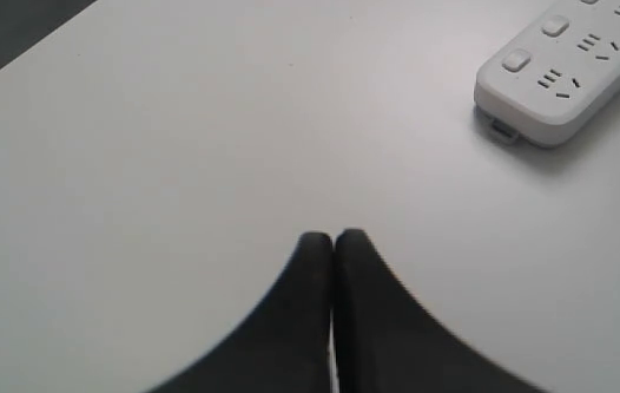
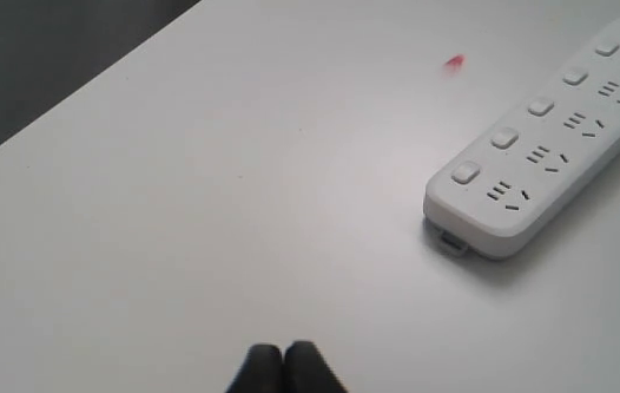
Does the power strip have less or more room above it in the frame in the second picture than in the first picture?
more
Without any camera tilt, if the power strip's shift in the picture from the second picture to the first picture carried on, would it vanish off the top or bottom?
top
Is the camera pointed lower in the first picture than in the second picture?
yes
